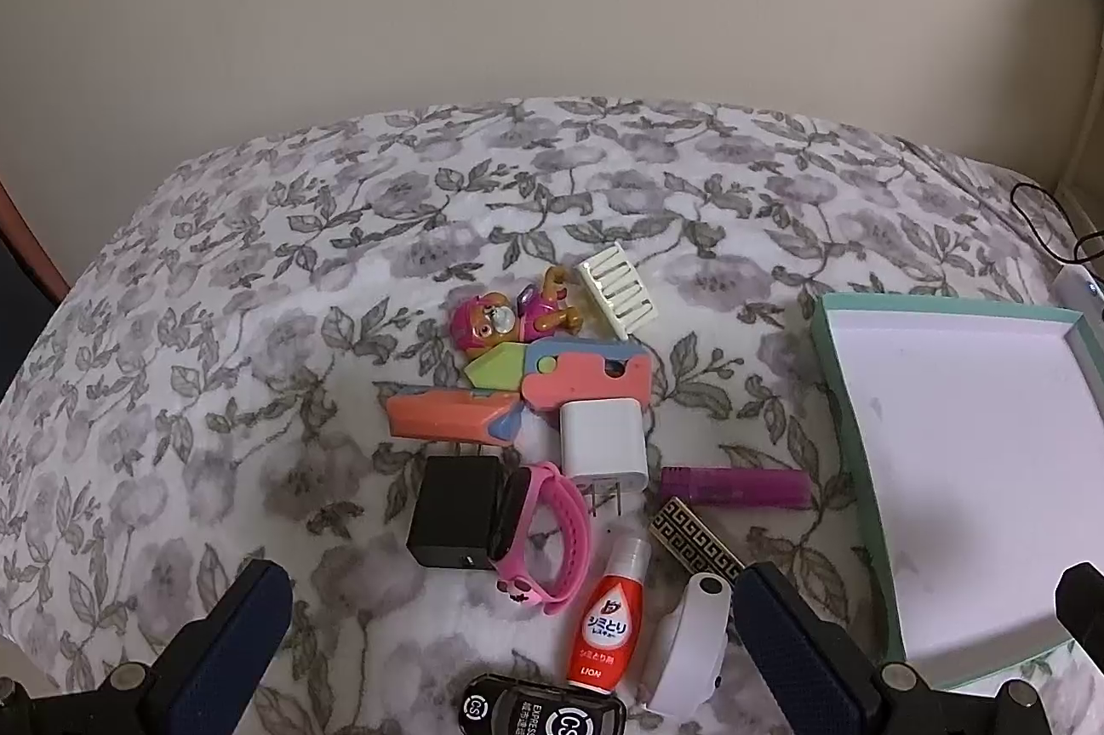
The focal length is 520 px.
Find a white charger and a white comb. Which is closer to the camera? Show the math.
White charger: at (603, 438), depth ~ 25.4 cm
White comb: at (619, 287), depth ~ 28.8 cm
Comparison: 25.4 < 28.8
Closer: white charger
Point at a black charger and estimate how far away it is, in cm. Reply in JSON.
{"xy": [453, 523], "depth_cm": 23.9}
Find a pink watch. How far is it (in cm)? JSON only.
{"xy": [542, 547], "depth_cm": 25.6}
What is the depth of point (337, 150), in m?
0.53
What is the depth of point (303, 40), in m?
0.51
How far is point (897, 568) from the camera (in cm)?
20.8
